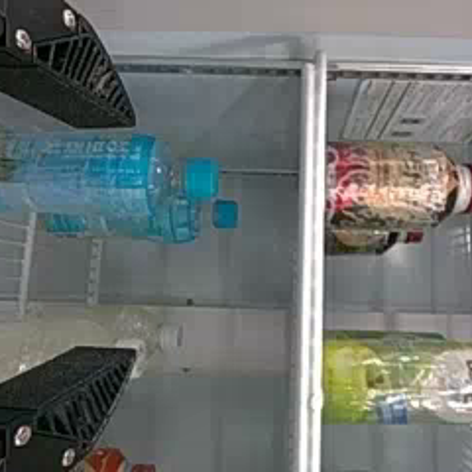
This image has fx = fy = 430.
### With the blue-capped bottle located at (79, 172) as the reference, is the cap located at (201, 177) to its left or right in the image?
Right.

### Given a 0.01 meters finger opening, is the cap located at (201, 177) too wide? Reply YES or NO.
YES.

